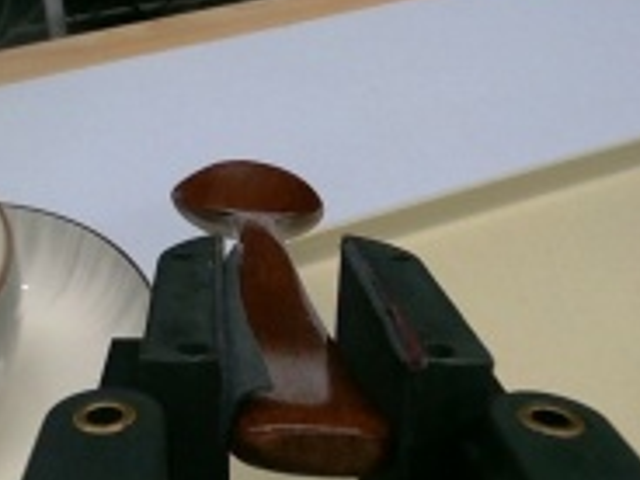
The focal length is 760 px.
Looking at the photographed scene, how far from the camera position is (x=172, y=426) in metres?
0.08

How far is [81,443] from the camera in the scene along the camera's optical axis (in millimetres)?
66

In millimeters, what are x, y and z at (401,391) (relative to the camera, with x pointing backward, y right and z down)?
(-79, 8, 16)

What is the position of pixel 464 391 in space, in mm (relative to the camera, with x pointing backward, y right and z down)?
(-79, 14, 15)

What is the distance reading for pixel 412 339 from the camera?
0.271ft

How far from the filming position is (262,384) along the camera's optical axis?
0.09 meters

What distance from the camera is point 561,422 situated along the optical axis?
0.08 metres

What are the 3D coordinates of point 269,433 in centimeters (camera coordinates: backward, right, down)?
(-8.0, -0.6, 2.1)

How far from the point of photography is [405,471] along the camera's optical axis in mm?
80

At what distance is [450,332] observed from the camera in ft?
0.28

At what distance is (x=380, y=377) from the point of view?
0.09 meters

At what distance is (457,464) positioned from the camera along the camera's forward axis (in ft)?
0.26
